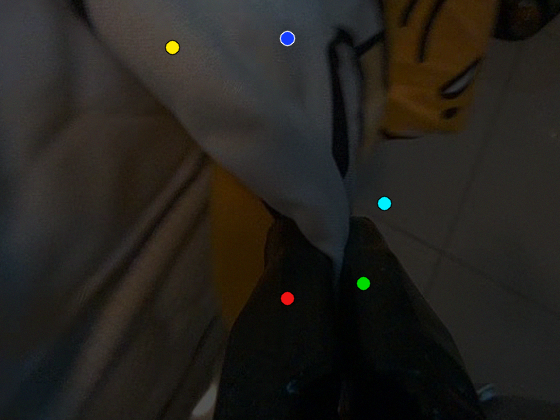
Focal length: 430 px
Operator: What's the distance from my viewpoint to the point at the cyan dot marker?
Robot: 67.1 cm
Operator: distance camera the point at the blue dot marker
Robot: 7.7 cm
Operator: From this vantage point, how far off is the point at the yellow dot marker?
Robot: 6.7 cm
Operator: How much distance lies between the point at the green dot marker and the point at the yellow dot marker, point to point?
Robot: 4.8 cm
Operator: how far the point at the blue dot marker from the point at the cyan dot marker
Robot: 61.6 cm
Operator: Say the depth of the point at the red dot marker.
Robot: 6.7 cm
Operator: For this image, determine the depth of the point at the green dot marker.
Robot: 6.9 cm
